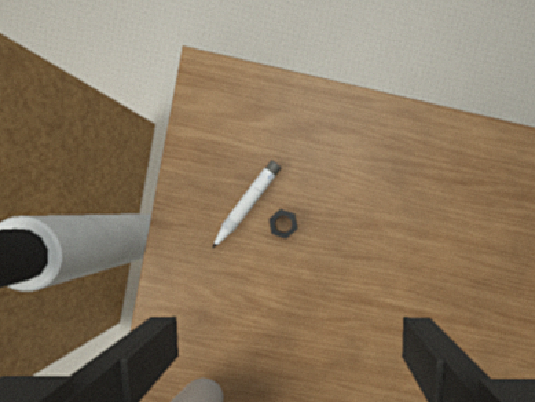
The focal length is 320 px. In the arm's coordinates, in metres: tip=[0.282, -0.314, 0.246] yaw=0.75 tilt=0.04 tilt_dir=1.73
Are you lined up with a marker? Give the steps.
Marker: at (248, 200)
Spot straight below the gripper: (299, 255)
Offset right in the picture ≈ -0.060 m
Offset up in the picture ≈ 0.068 m
Picture right, in the arm's axes = (cos(yaw), sin(yaw)) = (cos(0.75), sin(0.75)) = (0.732, 0.682)
Picture up, in the arm's axes = (-sin(yaw), cos(yaw)) = (-0.682, 0.732)
Move = offset right · picture right + offset up · picture up = -0.060 · (0.732, 0.682) + 0.068 · (-0.682, 0.732) = (-0.090, 0.009) m
Target = tip + move = (0.282, -0.314) + (-0.090, 0.009) = (0.192, -0.305) m
Length of the move = √((-0.090)² + 0.009²) = 0.090 m
Lined up (within 0.02 m)? 0.090 ≥ 0.02, so no
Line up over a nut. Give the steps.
Nut: at (274, 223)
Spot straight below the gripper: (299, 255)
Offset right in the picture ≈ -0.029 m
Offset up in the picture ≈ 0.041 m
Picture right, in the arm's axes = (cos(yaw), sin(yaw)) = (cos(0.75), sin(0.75)) = (0.732, 0.682)
Picture up, in the arm's axes = (-sin(yaw), cos(yaw)) = (-0.682, 0.732)
Move = offset right · picture right + offset up · picture up = -0.029 · (0.732, 0.682) + 0.041 · (-0.682, 0.732) = (-0.049, 0.010) m
Target = tip + move = (0.282, -0.314) + (-0.049, 0.010) = (0.233, -0.304) m
Length of the move = √((-0.049)² + 0.010²) = 0.050 m
Lined up before moving (within 0.02 m)? 0.050 ≥ 0.02, so no
